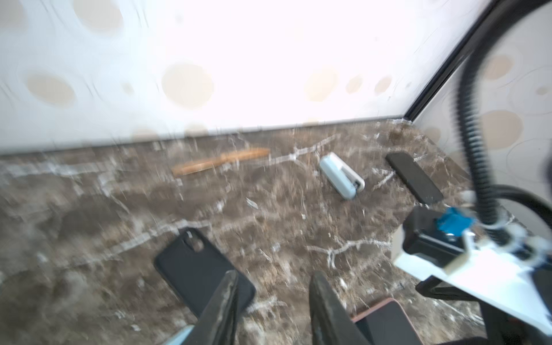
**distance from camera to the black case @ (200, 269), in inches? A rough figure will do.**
Approx. 11 in.

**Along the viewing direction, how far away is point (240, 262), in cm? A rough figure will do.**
Approx. 31 cm.

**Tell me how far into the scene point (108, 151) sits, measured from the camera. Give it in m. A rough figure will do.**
Approx. 0.39 m.

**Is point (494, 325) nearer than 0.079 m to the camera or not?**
No.

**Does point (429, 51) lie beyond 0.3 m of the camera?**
Yes.

